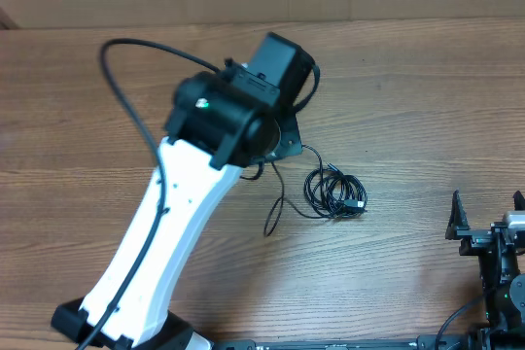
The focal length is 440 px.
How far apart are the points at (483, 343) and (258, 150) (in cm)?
46.5
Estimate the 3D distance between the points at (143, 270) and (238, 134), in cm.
14.3
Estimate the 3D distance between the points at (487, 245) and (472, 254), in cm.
5.3
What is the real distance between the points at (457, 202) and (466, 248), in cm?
7.9
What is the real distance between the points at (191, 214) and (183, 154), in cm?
5.2
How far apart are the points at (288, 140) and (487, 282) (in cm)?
39.1
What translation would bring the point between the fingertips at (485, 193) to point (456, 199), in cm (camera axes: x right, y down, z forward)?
-5.3, 0.9, -1.3
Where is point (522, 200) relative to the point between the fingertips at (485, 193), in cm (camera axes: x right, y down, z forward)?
5.0, 1.0, -2.6
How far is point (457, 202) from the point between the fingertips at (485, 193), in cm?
5.8
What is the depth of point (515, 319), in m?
0.60
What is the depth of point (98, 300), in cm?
38.6
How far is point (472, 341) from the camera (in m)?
0.70
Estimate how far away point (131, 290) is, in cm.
38.1
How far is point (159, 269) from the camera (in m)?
0.38
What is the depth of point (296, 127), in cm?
55.4
